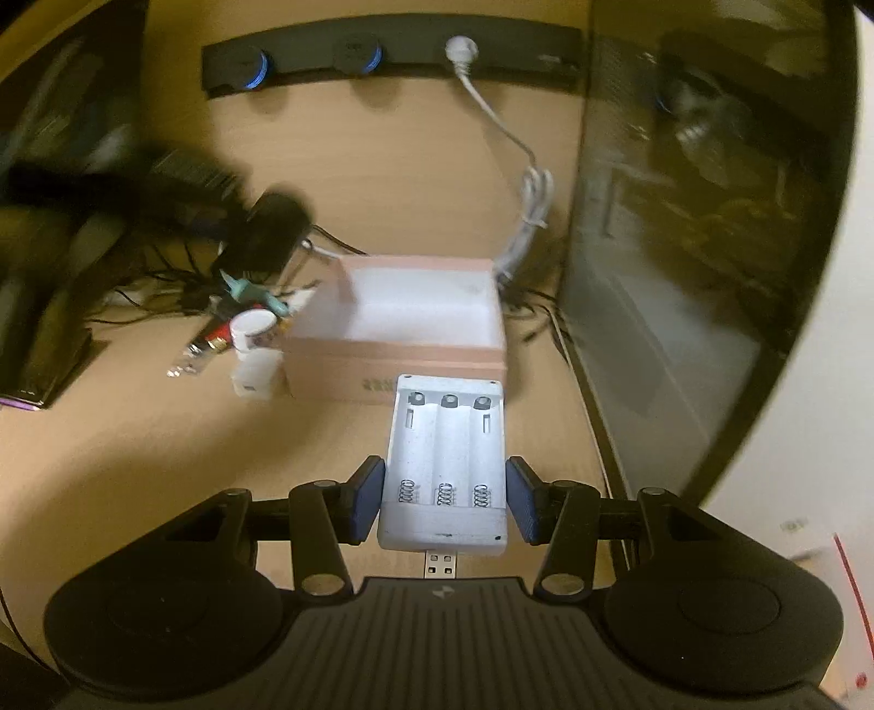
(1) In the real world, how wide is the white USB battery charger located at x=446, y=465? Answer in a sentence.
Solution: I'd put it at 3.8 cm.
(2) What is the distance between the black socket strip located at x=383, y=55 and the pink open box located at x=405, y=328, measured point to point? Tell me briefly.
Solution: Just about 33.7 cm.
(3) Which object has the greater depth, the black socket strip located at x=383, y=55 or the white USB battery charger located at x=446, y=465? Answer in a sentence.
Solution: The black socket strip is the more distant one.
